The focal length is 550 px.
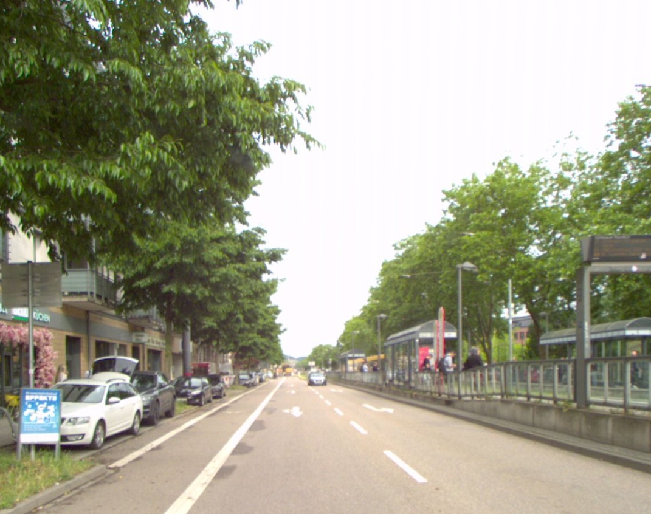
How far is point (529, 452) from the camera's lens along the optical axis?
10187 millimetres

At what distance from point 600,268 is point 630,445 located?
11.3ft

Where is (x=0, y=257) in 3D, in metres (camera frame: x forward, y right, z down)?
(14.46, -8.63, 0.02)

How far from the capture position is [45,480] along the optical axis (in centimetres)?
749

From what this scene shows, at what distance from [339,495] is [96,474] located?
4177 millimetres

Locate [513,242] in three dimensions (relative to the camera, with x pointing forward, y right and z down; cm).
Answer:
(4513, 1430, -77)

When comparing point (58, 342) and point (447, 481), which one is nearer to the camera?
point (447, 481)

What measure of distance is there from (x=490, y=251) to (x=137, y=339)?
2644 centimetres

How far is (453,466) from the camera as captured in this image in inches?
351

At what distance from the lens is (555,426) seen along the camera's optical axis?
10869 millimetres

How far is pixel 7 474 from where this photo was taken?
7.25 meters

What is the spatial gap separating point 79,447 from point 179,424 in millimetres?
7054

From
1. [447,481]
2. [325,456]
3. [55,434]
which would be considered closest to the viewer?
[447,481]

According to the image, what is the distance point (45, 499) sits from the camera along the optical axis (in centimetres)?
654

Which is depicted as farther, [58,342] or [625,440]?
[58,342]

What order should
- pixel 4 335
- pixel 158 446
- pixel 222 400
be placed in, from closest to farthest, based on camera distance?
pixel 158 446
pixel 4 335
pixel 222 400

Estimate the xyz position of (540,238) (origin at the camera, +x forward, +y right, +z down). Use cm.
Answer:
(5419, 1957, -129)

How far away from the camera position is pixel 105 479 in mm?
8448

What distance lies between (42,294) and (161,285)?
48.1 ft

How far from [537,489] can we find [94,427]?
845cm

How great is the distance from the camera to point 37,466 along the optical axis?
812 centimetres

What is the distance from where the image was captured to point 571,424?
33.8 feet

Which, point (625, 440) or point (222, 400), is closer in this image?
point (625, 440)
